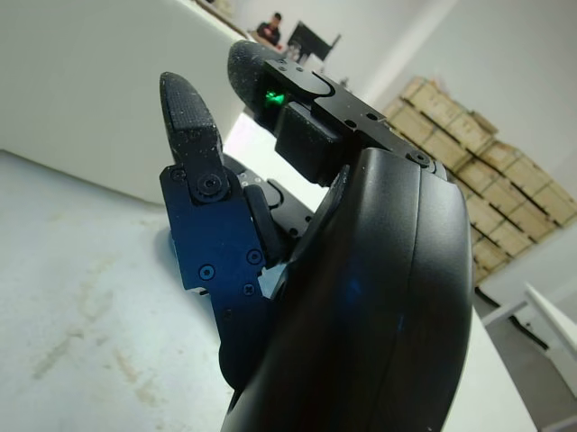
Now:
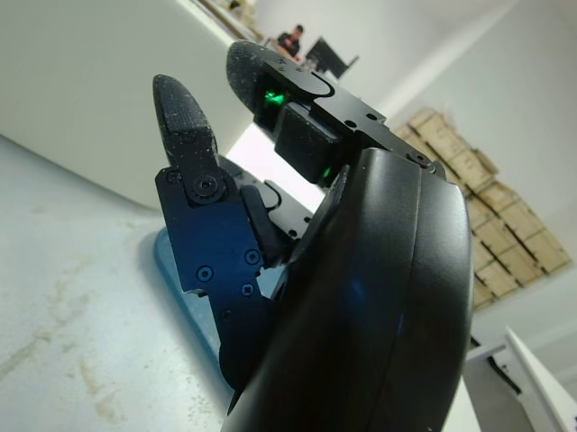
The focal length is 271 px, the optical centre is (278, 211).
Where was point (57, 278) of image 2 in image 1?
[80, 278]
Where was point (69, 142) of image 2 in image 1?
[71, 148]
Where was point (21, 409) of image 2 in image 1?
[64, 404]
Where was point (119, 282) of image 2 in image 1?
[140, 275]
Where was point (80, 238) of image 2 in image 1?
[96, 238]
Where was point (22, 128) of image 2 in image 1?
[23, 140]
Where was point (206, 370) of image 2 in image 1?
hidden
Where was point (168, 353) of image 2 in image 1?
[198, 336]
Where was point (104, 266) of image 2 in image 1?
[123, 263]
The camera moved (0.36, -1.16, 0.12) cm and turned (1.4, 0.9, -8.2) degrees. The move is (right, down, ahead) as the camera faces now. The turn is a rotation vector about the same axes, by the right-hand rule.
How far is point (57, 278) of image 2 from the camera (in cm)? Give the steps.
Match in image 1: (80, 278)
Lens distortion: small
With the camera's turn undone = (80, 278) rotated by (-1.4, -0.9, 8.2) degrees = (64, 256)
Parallax in y = 256 - 278 = -22 px
Pixels from centre = 256 - 211 = 45 px
Depth = (focal length * move down - pixels from centre * move ahead) / parallax = (271 * (-1.16) - 45 * 0.12) / (-22) = (-314.36 - 5.4) / (-22) = -319.76 / (-22) = 14.5 cm
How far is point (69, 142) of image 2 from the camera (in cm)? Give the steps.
Match in image 1: (71, 148)
Lens distortion: small
With the camera's turn undone = (71, 148) rotated by (-1.4, -0.9, 8.2) degrees = (76, 125)
Parallax in y = 125 - 142 = -17 px
Pixels from centre = 125 - 211 = -86 px
Depth = (focal length * move down - pixels from centre * move ahead) / parallax = (271 * (-1.16) - (-86) * 0.12) / (-17) = (-314.36 - (-10.32)) / (-17) = -304.04 / (-17) = 17.9 cm
